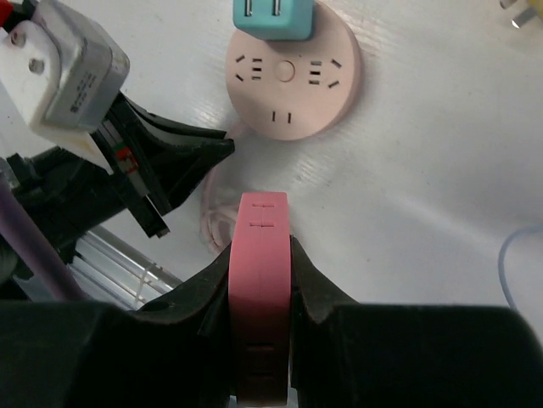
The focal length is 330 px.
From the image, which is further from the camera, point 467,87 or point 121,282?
point 121,282

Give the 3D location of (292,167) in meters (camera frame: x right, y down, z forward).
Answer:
(0.012, -0.031, 0.290)

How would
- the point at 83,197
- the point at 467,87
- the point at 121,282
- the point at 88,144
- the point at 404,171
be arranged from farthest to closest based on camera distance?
the point at 121,282 > the point at 404,171 > the point at 467,87 > the point at 83,197 > the point at 88,144

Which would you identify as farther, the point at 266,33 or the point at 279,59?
the point at 279,59

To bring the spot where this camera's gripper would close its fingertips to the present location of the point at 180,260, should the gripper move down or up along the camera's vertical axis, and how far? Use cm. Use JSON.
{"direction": "down", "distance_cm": 4.5}

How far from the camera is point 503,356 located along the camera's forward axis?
0.098 ft

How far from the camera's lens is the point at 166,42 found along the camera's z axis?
30.0 cm

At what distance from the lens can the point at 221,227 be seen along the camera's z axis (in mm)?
333

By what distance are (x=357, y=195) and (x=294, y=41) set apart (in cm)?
12.8

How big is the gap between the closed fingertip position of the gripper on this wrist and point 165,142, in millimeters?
116

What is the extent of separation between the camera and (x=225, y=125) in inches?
11.88

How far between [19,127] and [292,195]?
35.4 centimetres

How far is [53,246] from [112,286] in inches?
9.13

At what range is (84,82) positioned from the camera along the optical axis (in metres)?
0.139

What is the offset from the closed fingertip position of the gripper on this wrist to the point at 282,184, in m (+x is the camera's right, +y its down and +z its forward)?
(0.009, -0.034, 0.148)

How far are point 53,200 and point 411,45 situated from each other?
0.253m

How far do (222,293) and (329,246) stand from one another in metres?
0.218

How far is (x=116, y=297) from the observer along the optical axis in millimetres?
414

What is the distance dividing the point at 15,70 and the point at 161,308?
0.129 meters

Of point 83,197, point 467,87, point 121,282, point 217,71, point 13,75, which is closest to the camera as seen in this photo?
point 13,75

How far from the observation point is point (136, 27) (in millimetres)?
308

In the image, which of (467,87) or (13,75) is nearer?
(13,75)

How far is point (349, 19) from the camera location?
24.3cm

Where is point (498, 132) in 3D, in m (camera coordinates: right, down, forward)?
(0.153, -0.049, 0.229)

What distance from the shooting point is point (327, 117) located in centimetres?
24.0

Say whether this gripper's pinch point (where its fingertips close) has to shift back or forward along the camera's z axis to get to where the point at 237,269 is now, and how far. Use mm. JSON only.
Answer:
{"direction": "back", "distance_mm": 57}

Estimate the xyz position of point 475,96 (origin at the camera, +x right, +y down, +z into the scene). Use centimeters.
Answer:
(13.6, -7.3, 22.8)
